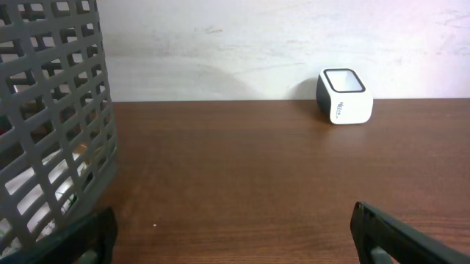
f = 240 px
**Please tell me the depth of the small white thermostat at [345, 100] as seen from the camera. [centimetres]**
48.4cm

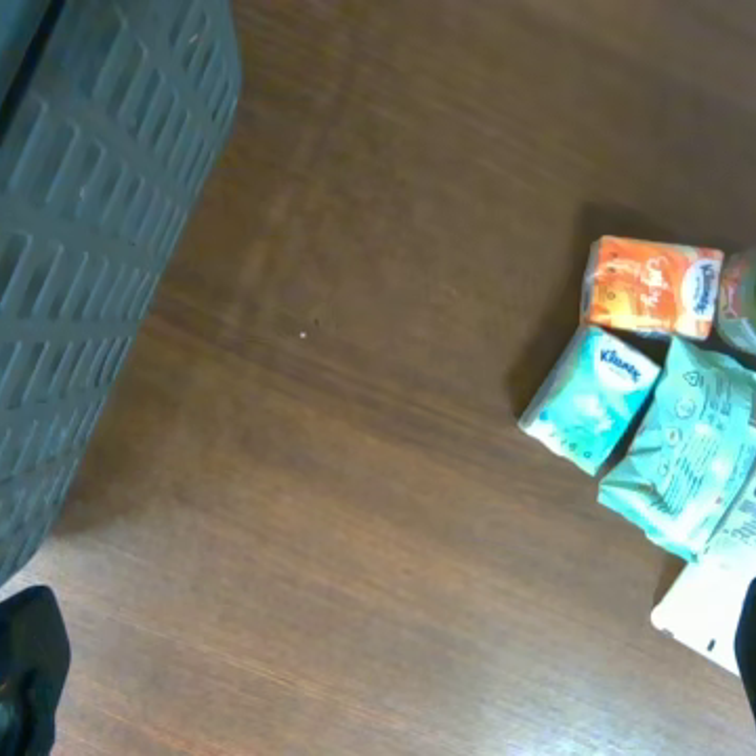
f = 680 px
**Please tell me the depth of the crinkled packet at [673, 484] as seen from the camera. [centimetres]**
38.2cm

